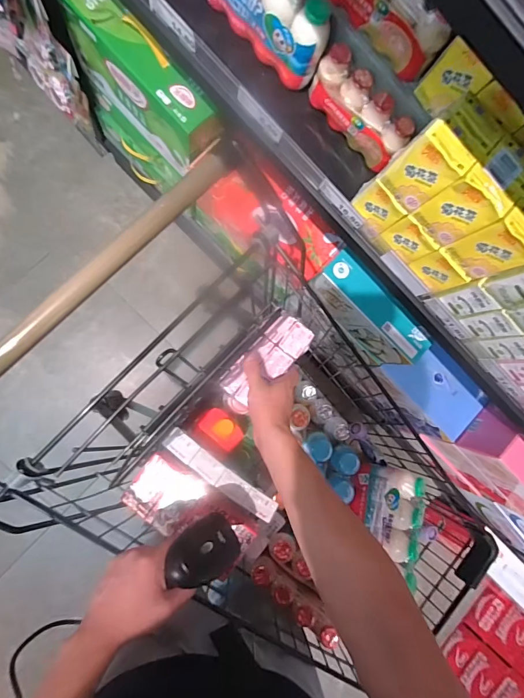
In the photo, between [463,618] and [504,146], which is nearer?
[504,146]

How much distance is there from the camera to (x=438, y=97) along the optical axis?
0.51 m

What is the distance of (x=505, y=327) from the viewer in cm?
54.9

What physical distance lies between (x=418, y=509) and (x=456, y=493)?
2.350 feet

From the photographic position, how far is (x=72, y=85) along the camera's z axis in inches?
33.20

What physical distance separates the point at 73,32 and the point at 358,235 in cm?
69.5

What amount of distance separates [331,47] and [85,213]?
97.6 cm

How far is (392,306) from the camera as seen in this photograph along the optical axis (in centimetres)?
76.9

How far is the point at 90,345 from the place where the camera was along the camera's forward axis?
1.23 meters

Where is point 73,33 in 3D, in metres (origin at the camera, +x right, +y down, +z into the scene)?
(-0.374, -0.625, 0.752)

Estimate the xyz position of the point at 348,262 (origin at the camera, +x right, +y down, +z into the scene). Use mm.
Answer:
(170, -172, 749)

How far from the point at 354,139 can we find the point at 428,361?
56.0cm

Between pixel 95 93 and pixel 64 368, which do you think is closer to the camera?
pixel 95 93

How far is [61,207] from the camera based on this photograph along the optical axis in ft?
3.96

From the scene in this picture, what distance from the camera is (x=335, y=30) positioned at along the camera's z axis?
0.53m

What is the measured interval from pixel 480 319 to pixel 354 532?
387 mm

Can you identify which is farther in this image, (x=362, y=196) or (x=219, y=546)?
(x=362, y=196)

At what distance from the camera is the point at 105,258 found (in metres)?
0.38

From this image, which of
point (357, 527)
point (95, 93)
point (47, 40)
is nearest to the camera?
point (357, 527)

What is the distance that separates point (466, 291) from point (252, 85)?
1.512 ft

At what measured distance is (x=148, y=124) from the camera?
2.717 ft

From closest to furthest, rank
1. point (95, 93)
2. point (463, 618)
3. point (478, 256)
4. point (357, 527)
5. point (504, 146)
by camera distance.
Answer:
point (357, 527) < point (504, 146) < point (478, 256) < point (95, 93) < point (463, 618)
